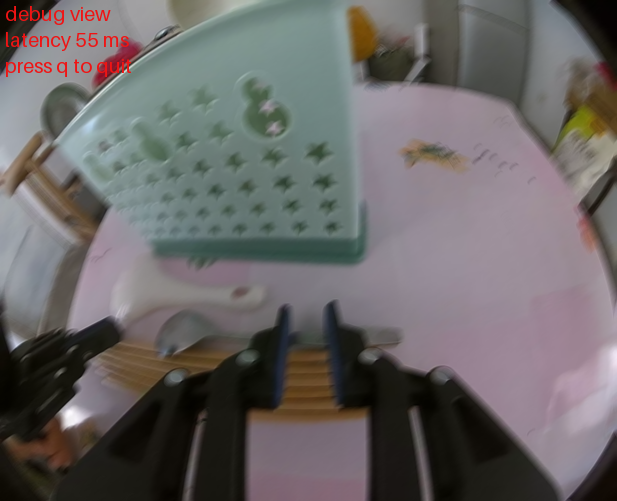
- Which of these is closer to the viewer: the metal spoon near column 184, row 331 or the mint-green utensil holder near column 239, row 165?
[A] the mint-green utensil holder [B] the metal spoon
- [A]
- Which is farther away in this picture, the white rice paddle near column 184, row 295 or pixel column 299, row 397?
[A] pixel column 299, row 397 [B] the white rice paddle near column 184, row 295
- [B]
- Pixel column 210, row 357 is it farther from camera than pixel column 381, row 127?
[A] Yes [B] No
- [B]
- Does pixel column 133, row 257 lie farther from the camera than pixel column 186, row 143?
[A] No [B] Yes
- [B]
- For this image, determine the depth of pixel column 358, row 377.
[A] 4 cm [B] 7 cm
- [B]
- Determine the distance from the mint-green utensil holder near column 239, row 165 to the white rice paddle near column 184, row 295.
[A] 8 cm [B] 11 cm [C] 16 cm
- [B]
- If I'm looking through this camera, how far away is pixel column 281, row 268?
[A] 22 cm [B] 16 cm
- [B]
